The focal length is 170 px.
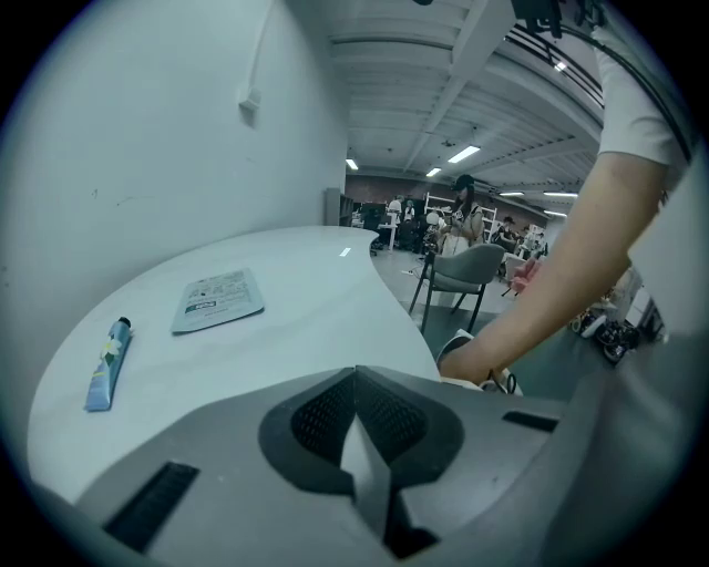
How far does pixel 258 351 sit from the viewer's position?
0.135 metres

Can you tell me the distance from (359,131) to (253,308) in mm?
4104

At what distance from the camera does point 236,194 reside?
1.740ft

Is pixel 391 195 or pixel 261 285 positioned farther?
pixel 391 195

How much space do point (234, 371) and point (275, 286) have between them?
0.496ft

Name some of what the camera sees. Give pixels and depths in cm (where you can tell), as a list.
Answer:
- small blue tube (108, 362)
- flat sachet (217, 299): 19.1 cm
- grey chair (465, 271): 93.7 cm

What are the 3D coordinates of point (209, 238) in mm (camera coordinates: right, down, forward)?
(-492, -162, 461)

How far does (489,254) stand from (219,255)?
1242 millimetres

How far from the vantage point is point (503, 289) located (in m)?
2.847

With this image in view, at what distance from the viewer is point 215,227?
475 millimetres

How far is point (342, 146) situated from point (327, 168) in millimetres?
711

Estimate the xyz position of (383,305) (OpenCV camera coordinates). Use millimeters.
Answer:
(43, 28, 231)

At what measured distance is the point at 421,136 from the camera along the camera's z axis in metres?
2.503

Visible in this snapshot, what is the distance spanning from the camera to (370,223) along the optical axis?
377.7 centimetres

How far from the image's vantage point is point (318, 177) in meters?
1.264

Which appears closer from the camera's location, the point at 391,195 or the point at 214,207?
the point at 214,207

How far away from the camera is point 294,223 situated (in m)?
1.031

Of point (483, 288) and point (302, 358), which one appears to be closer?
point (302, 358)
